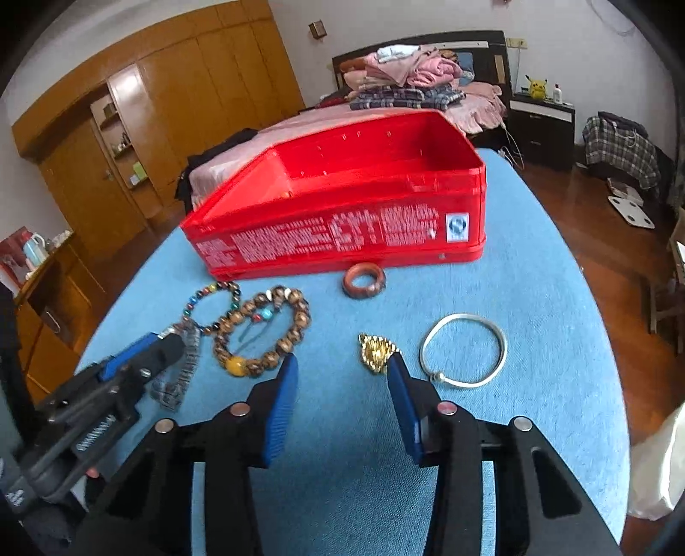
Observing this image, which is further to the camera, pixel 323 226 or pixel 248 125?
pixel 248 125

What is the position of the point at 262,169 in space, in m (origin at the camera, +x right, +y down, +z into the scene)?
(-0.109, -0.168, 0.320)

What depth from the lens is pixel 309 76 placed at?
8.459 feet

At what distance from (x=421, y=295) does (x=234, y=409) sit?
127mm

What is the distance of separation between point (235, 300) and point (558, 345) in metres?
0.231

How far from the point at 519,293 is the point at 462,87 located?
203.4 cm

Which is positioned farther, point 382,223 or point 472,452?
point 382,223

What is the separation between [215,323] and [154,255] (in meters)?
0.305

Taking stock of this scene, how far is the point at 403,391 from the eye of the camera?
0.273 ft

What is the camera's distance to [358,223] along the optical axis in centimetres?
16.3

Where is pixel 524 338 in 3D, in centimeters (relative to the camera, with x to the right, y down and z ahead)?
(10.0, 2.5, 11.8)

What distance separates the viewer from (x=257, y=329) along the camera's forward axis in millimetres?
179

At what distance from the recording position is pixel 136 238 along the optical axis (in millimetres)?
2576

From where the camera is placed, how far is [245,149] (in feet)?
3.904

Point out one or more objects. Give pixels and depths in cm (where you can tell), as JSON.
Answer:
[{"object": "gold pendant", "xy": [377, 353], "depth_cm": 13.8}, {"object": "brown ring", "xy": [364, 280]}, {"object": "open red tin box", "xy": [342, 214], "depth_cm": 16.0}, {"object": "silver bangle", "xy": [465, 354]}, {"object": "blue-covered table", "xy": [535, 299], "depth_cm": 13.1}]

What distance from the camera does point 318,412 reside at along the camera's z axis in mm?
125

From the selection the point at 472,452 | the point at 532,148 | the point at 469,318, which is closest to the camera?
the point at 472,452

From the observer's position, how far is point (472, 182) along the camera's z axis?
0.417 feet
